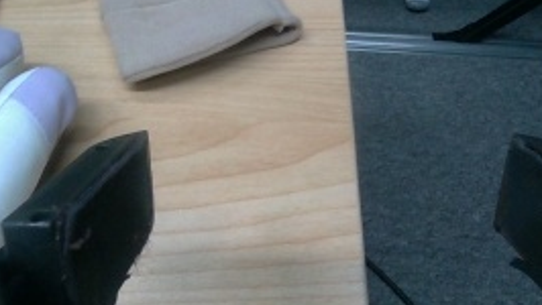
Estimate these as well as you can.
Of the spot at pixel (170,135) and the spot at pixel (373,104), the one nearer the lens is the spot at pixel (170,135).
The spot at pixel (221,289) appears at a camera distance of 12.9 cm.
As for the spot at pixel (449,78) and the spot at pixel (512,181), the farther away is the spot at pixel (449,78).
The nearer to the camera, of the spot at pixel (400,68) and the spot at pixel (365,297), is the spot at pixel (365,297).
